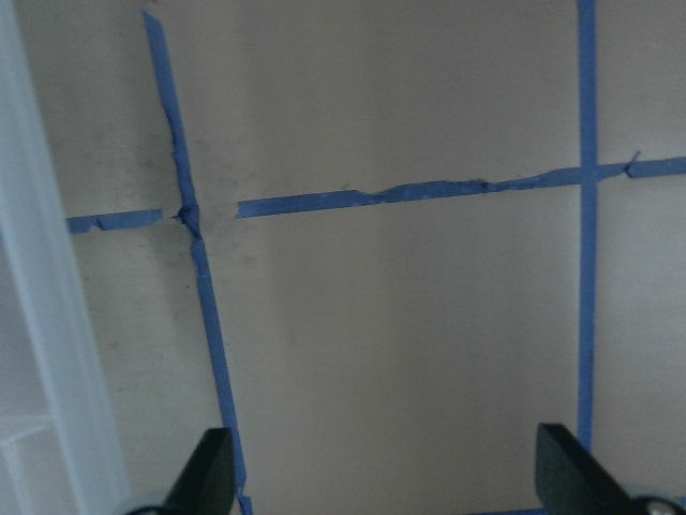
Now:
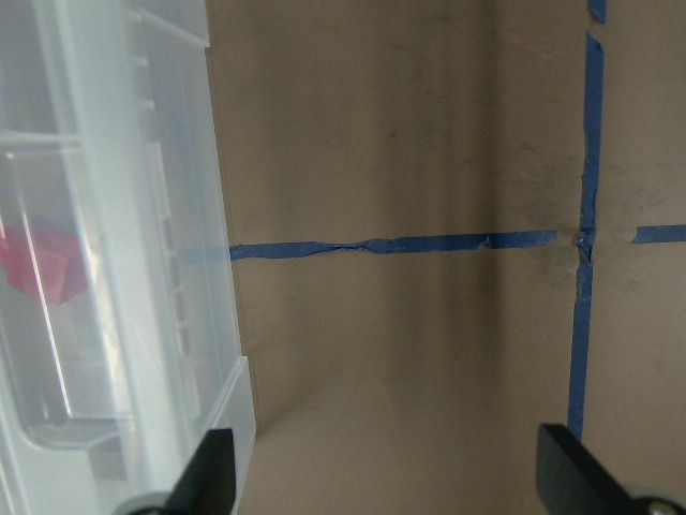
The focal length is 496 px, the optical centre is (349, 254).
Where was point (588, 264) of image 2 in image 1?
[199, 241]
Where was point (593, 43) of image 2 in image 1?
[150, 19]
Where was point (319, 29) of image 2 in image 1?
out of view
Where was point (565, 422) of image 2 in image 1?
[215, 398]
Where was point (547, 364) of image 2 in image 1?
[183, 342]
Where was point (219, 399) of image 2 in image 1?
out of view
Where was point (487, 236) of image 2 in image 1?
[94, 218]
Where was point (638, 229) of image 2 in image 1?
[238, 203]
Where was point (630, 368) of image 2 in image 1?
[264, 341]
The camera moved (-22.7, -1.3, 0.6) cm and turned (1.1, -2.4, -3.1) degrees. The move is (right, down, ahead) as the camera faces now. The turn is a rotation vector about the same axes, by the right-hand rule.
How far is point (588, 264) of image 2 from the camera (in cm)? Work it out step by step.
Match in image 1: (199, 241)
Lens distortion: small
With the camera's turn undone = (199, 241) rotated by (-1.1, 2.4, 3.1) degrees = (222, 243)
Disparity in x = 222 - 588 = -366 px
Pixels from centre = 222 - 349 = -127 px
Depth = (focal length · move right - pixels from centre · move ahead) / disparity = (496 · (-22.7) - (-127) · 0.6) / (-366) = (-11259.2 - (-76.2)) / (-366) = -11183 / (-366) = 30.6 cm
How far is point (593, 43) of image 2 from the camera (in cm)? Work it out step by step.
Match in image 1: (150, 19)
Lens distortion: small
With the camera's turn undone = (150, 19) rotated by (-1.1, 2.4, 3.1) degrees = (188, 24)
Disparity in x = 188 - 593 = -405 px
Pixels from centre = 188 - 349 = -161 px
Depth = (focal length · move right - pixels from centre · move ahead) / disparity = (496 · (-22.7) - (-161) · 0.6) / (-405) = (-11259.2 - (-96.6)) / (-405) = -11162.6 / (-405) = 27.6 cm
